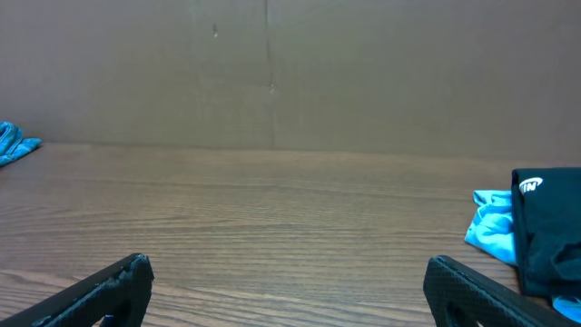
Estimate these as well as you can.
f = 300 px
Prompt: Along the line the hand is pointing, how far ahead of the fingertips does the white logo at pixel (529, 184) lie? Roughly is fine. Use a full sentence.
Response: The approach-axis offset between the TCP and the white logo at pixel (529, 184) is 9 in.

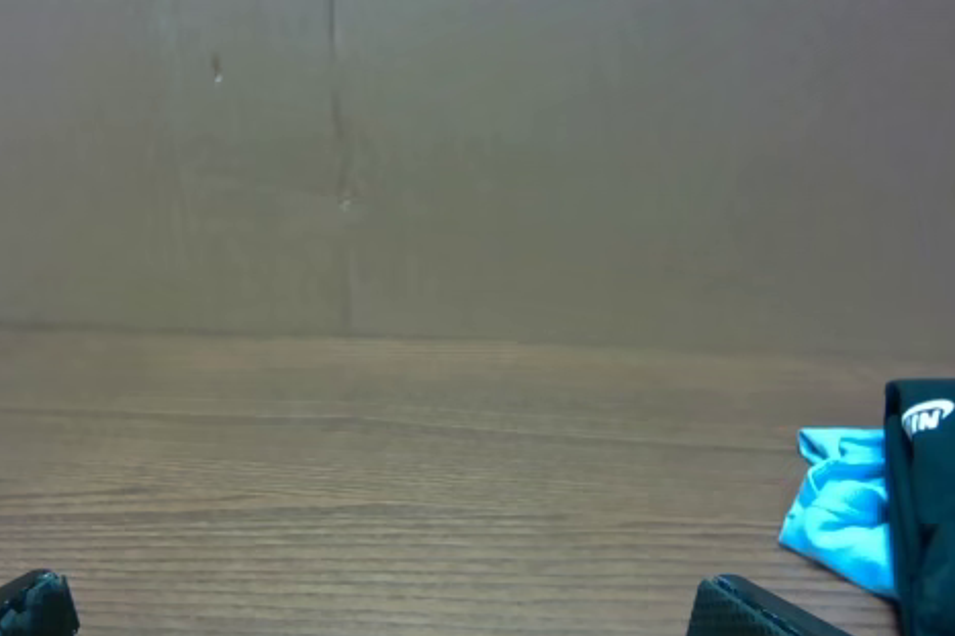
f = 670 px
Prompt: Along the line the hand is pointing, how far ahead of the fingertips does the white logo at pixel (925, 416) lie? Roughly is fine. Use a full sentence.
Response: The approach-axis offset between the TCP and the white logo at pixel (925, 416) is 9 in.

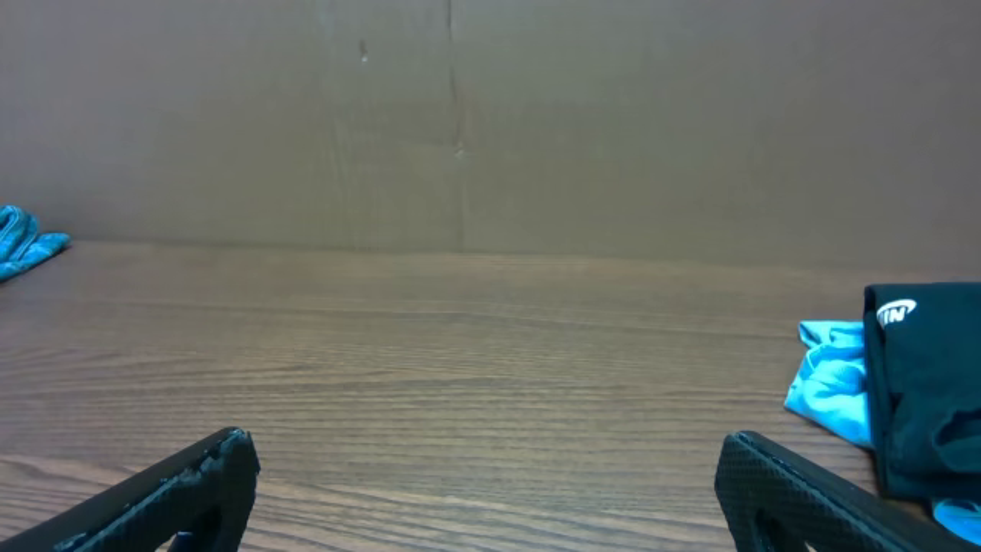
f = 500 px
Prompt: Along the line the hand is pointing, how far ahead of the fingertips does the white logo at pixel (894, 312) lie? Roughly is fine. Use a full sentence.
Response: The approach-axis offset between the TCP and the white logo at pixel (894, 312) is 9 in.

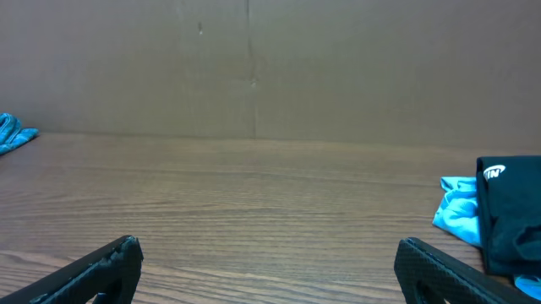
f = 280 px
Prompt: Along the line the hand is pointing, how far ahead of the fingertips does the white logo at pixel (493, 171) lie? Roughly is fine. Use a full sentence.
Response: The approach-axis offset between the TCP and the white logo at pixel (493, 171) is 9 in.

